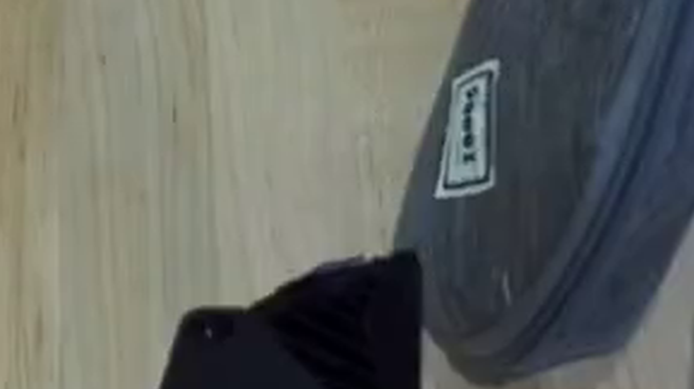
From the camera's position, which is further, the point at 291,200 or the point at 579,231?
the point at 291,200

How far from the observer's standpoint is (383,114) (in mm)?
289

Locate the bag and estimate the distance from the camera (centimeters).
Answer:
[611,54], 19.1 centimeters

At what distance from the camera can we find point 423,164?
25.2 centimetres

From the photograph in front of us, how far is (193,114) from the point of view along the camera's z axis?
0.288m

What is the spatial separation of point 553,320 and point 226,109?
0.133 meters

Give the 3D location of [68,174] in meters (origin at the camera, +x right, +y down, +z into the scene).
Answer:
(-0.085, -0.006, 0.279)

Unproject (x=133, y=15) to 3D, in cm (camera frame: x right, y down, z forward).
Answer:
(-7.1, -6.0, 30.1)

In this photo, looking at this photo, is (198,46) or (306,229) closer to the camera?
(306,229)

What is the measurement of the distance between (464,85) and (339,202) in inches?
2.34

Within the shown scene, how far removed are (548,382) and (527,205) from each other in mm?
74

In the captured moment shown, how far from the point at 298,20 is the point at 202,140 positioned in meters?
0.054

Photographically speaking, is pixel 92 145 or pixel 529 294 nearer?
pixel 529 294

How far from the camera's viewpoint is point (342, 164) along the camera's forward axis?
0.281 metres

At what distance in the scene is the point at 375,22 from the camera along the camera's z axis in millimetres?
302

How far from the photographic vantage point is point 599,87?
188 mm

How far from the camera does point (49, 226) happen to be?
0.272 m

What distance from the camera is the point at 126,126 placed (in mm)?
285
